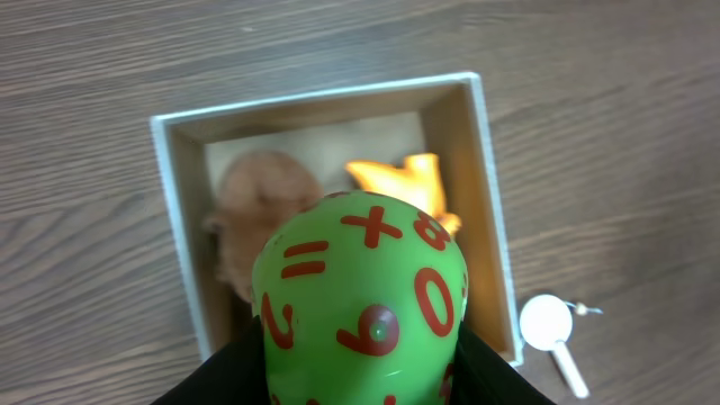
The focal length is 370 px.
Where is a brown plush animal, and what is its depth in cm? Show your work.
Location: (271, 189)
Edges: (218, 267), (291, 158)
Size in the image = √((291 − 218)² + (267 − 158)²) = 131 px
Real size ≈ 7.7 cm
Distance from the camera = focal length × real size ÷ size in the image = 370 × 7.7 ÷ 131 = 21.7 cm
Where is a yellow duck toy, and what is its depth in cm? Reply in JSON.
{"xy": [411, 183], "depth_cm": 25.9}
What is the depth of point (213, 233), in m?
0.209
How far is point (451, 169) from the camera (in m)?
0.276
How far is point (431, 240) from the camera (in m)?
0.085
